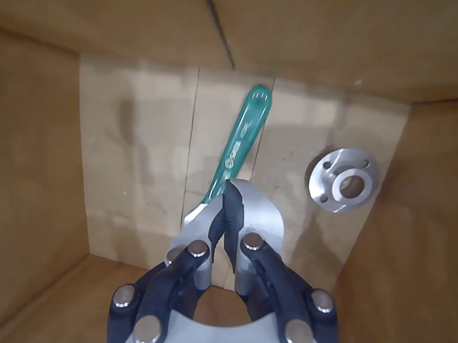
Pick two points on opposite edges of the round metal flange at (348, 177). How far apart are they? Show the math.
Real size ≈ 5.7 cm
Edge pixels: (308, 189), (377, 170)
Apparent size = sqrt((377 - 308)^2 + (189 - 170)^2) = 72 px
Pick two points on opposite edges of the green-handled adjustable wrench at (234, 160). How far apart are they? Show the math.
Real size ≈ 2.0 cm
Edge pixels: (222, 154), (242, 165)
Apparent size = sqrt((242 - 222)^2 + (165 - 154)^2) = 23 px
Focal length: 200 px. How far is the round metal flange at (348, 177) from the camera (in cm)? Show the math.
Depth = focal length * real size / apparent size = 200 * 5.7 / 72 = 15.8 cm
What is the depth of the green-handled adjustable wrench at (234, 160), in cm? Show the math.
Depth = focal length * real size / apparent size = 200 * 2.0 / 23 = 17.4 cm
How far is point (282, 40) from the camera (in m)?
0.086
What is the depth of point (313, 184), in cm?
16.8
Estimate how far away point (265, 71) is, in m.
0.141
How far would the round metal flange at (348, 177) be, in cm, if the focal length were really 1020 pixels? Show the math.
Depth = focal length * real size / apparent size = 1020 * 5.7 / 72 = 80.8 cm
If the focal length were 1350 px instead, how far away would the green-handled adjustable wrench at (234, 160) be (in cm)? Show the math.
Depth = focal length * real size / apparent size = 1350 * 2.0 / 23 = 117.4 cm
